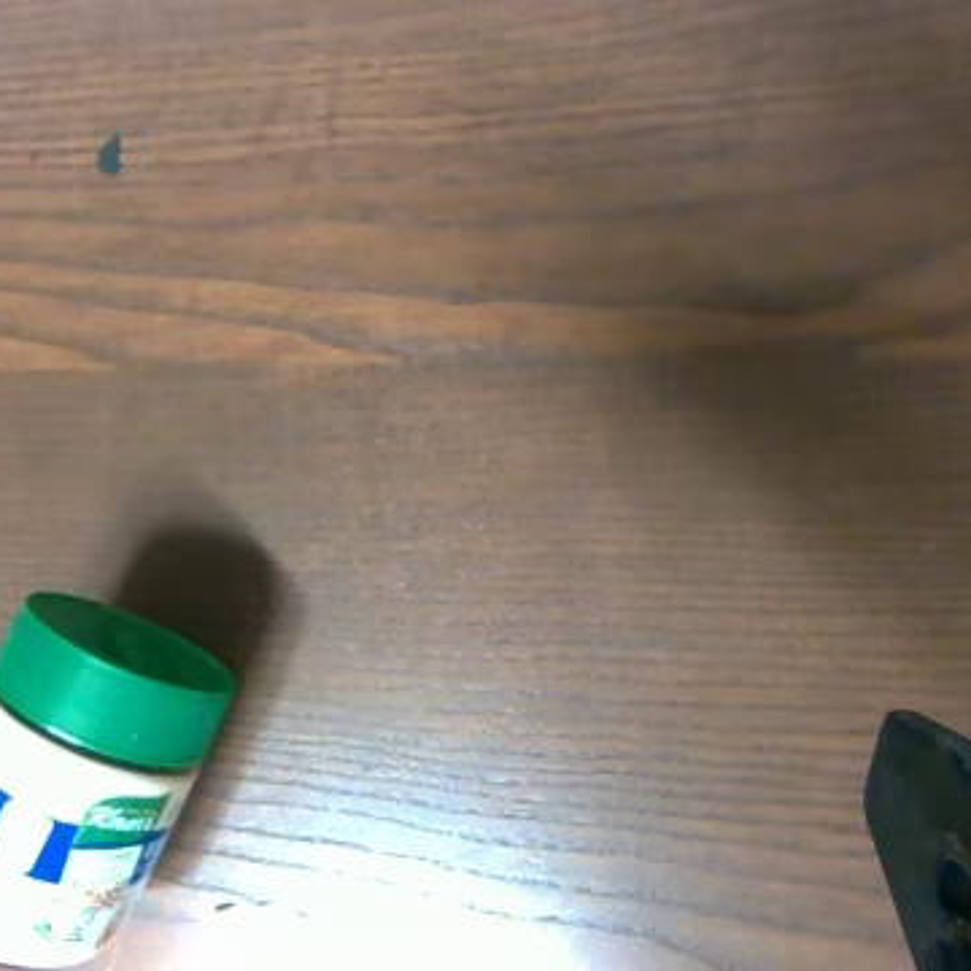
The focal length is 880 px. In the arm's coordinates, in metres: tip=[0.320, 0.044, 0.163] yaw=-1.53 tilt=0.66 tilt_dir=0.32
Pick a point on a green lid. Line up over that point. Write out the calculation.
Green lid: pixel (98, 672)
Spot straight below the gripper: (536, 713)
Offset right in the image ≈ -0.107 m
Offset up in the image ≈ 0.011 m
Image right, in the arm's axes = (cos(yaw), sin(yaw)) = (cos(-1.53), sin(-1.53)) = (0.041, -0.999)
Image up, in the arm's axes = (-sin(yaw), cos(yaw)) = (0.999, 0.041)
Move = offset right × image right + offset up × image up = -0.107 × (0.041, -0.999) + 0.011 × (0.999, 0.041) = (0.007, 0.107) m
New position = tip + move = (0.320, 0.044) + (0.007, 0.107) = (0.327, 0.151) m
Length of the move = √(0.007² + 0.107²) = 0.107 m
Lined up before moving (within 0.02 m)? 0.107 ≥ 0.02, so no
